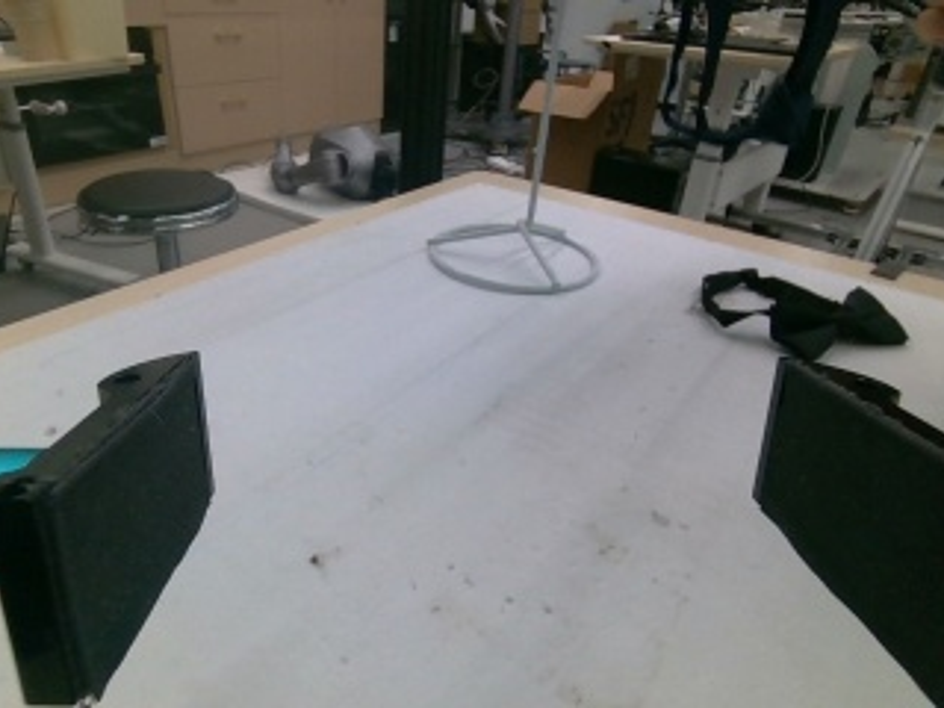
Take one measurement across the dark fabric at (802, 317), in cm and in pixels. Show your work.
Actual size ≈ 13.1 cm
Opposite edges: (702, 301), (906, 335)
Size in pixels = √((906 − 702)² + (335 − 301)²) = 207 px
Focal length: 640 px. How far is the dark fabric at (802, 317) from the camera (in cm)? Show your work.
Depth = focal length × actual size / size in pixels = 640 × 13.1 / 207 = 40.5 cm
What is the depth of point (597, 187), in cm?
220.0
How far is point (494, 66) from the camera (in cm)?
351.0
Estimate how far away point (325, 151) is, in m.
2.420
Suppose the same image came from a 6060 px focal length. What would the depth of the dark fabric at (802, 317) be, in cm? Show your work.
Depth = focal length × actual size / size in pixels = 6060 × 13.1 / 207 = 383.5 cm
